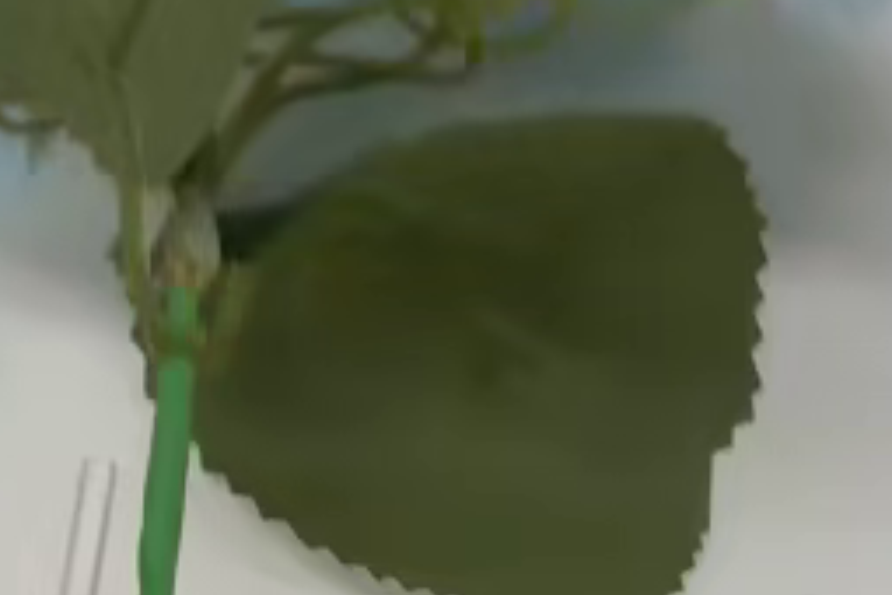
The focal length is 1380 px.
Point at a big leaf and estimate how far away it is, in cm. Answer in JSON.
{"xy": [533, 372], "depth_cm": 19.6}
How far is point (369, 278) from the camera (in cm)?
19.5
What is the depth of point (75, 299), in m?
0.212
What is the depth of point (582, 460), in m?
0.196
